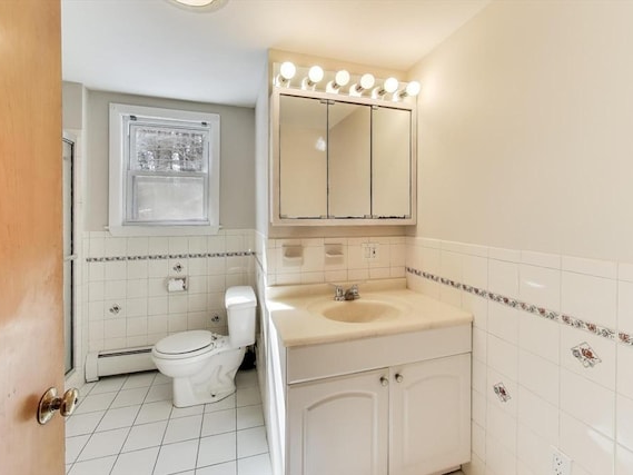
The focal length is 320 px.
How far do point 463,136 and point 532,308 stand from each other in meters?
0.84

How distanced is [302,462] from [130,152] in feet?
8.01

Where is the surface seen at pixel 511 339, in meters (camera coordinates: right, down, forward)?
(0.79, 0.41, 1.29)

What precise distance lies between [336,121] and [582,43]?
1116 mm

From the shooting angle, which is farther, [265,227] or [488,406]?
[265,227]

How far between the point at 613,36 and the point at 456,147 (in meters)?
0.70

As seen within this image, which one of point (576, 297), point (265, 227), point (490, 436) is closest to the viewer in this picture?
point (576, 297)

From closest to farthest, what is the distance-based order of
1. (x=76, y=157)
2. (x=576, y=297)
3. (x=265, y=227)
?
(x=576, y=297), (x=265, y=227), (x=76, y=157)

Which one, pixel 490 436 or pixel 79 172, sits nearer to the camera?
pixel 490 436

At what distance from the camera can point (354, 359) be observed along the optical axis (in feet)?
4.34

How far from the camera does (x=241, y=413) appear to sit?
209 centimetres

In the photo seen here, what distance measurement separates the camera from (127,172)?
2.54m

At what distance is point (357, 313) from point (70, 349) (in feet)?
6.91

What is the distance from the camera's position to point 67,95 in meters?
2.26

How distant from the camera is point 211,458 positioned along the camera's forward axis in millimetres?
1709

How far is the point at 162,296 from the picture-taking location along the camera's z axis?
2.63m

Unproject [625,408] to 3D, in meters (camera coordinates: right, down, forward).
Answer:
(0.91, 0.50, 0.92)

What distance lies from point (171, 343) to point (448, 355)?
1761 mm

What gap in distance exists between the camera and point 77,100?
229 cm

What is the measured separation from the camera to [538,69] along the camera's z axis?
3.82 ft

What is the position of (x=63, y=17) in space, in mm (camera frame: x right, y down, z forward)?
(-1181, -1033, 1549)

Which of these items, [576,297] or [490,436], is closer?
[576,297]

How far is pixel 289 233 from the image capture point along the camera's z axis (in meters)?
1.87
